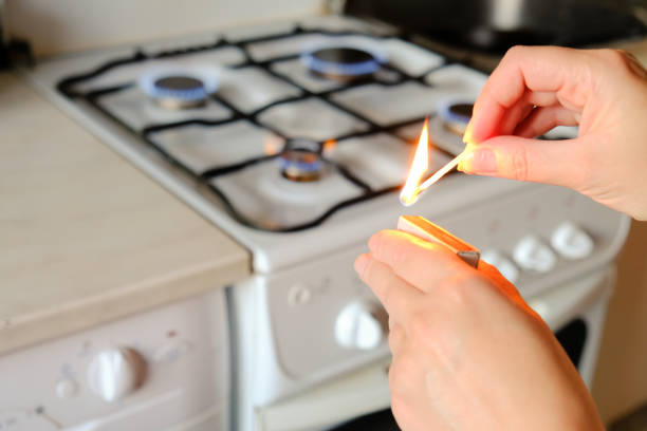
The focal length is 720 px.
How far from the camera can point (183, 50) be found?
1.09 meters

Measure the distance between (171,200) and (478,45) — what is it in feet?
2.26

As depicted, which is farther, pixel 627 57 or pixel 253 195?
pixel 253 195

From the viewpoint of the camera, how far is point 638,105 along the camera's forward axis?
1.78ft

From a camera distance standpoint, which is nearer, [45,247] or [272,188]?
[45,247]

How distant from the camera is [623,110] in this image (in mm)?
547

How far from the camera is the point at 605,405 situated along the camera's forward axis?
1.44 meters

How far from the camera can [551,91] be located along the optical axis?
2.00 ft

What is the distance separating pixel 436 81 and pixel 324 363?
53 cm

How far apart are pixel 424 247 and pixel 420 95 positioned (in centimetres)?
60

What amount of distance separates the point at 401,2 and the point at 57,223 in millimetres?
830

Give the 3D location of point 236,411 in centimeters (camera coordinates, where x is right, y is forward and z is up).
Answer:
(-10, 79, -22)

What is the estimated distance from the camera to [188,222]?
70 cm

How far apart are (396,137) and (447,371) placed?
0.47 m

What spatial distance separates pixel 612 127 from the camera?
0.55 metres

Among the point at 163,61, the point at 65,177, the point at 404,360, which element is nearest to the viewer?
the point at 404,360

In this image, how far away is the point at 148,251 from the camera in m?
0.65

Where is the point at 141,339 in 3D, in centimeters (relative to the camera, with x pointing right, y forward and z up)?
(-17, 66, -11)

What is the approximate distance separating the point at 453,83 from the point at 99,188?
0.58m

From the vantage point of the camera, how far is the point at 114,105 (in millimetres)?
964

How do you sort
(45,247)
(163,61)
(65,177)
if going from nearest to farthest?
(45,247) → (65,177) → (163,61)

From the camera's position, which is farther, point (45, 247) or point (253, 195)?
point (253, 195)

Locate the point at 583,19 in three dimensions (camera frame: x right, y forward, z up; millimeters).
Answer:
(469, 1305, 355)
